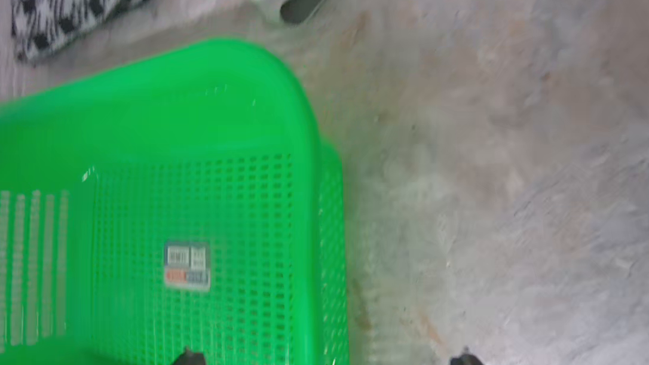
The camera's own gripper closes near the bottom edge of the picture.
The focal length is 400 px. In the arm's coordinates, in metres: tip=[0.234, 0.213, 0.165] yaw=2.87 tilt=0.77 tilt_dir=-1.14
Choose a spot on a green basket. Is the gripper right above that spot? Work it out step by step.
Green basket: at (164, 168)
Going straight down, the gripper lands at: (479, 253)
Offset right in the image ≈ -0.262 m
Offset up in the image ≈ 0.043 m
Image right, in the arm's axes = (cos(yaw), sin(yaw)) = (cos(2.87), sin(2.87)) = (-0.963, 0.268)
Image up, in the arm's axes = (-sin(yaw), cos(yaw)) = (-0.268, -0.963)
Move = offset right × image right + offset up × image up = -0.262 × (-0.963, 0.268) + 0.043 × (-0.268, -0.963) = (0.241, -0.112) m
Goal = tip + move = (0.234, 0.213) + (0.241, -0.112) = (0.475, 0.101) m
Distance to move = √(0.241² + (-0.112)²) = 0.266 m
Lined up (within 0.02 m)? 0.266 ≥ 0.02, so no
